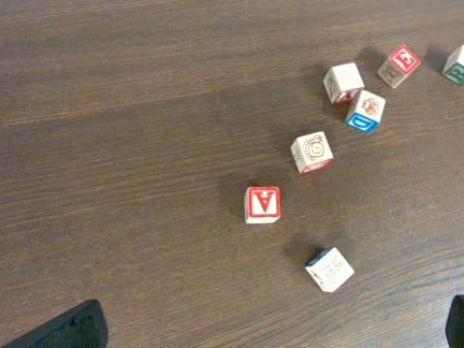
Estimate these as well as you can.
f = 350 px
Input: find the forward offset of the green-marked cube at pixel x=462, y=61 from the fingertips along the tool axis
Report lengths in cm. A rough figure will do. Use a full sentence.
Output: Moving straight along its axis, the tool tip reaches the level of the green-marked cube at pixel x=462, y=61 after 38 cm.
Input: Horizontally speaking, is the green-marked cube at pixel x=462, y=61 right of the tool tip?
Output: yes
